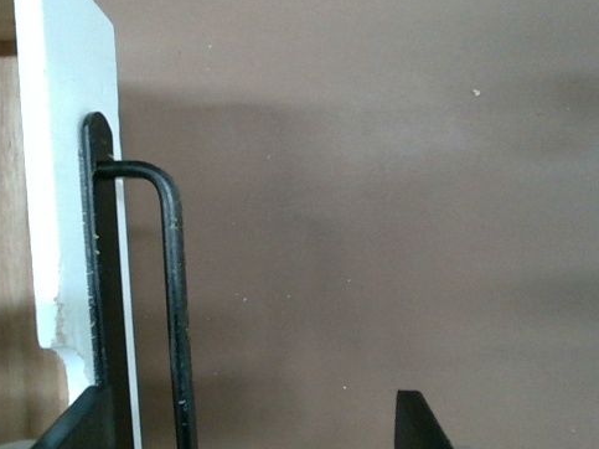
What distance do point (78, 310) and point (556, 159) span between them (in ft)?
1.104

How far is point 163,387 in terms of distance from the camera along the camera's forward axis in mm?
351

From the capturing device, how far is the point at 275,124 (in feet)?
1.154

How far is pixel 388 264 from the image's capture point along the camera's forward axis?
0.354 m

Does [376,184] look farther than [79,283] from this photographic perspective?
Yes

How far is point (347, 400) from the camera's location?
35.4 centimetres

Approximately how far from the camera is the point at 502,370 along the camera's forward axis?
35.7cm

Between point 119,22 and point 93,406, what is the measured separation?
30.1 cm

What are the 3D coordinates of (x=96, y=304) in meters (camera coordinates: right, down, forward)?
(-0.077, 0.030, 0.179)

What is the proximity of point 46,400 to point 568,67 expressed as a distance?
0.413 m

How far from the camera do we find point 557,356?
14.08 inches

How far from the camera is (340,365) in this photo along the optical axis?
0.354 meters

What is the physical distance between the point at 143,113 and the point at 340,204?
0.520 ft

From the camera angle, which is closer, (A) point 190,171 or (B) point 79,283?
(B) point 79,283

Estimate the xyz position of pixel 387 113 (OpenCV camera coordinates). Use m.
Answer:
(0.064, -0.081, 0.354)

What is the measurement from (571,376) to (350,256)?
7.39 inches

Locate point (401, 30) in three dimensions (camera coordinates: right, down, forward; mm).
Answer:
(74, -141, 354)

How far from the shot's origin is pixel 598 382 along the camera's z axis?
1.176 ft

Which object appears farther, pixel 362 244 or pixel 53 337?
pixel 362 244

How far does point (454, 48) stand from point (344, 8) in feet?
0.281

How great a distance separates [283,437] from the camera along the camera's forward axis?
1.159 ft
